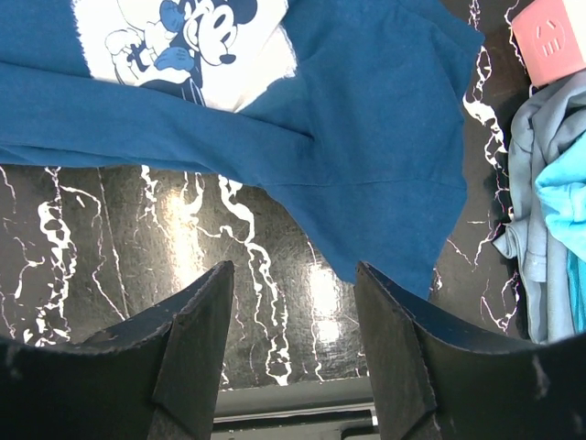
Input: from the fingertips, is the blue cloth at <351, 139> under 21 centimeters away
Answer in JSON.
Output: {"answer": true}
